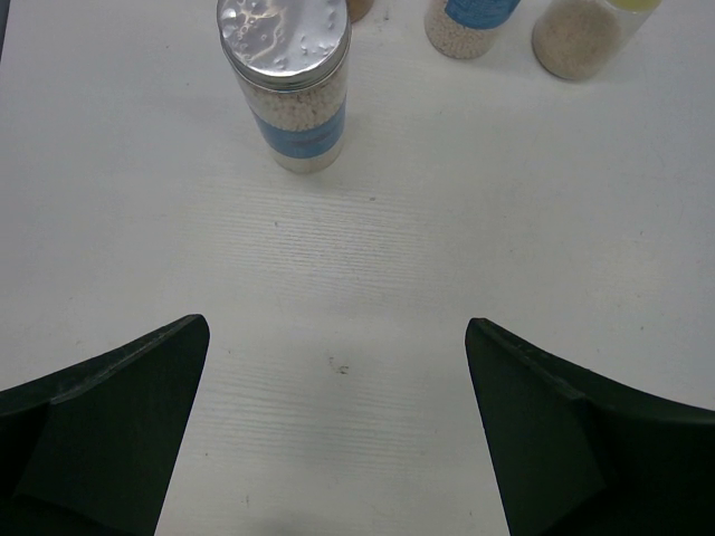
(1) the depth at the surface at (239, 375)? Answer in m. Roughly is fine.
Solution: 0.32 meters
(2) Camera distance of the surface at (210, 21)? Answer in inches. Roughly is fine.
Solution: 13 inches
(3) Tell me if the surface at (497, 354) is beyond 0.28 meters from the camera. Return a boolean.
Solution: false
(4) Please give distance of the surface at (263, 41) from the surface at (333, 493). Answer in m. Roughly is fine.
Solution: 0.29 meters
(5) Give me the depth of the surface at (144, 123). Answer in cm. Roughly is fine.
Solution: 33 centimeters
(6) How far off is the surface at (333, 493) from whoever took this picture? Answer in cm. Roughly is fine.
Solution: 32 centimeters
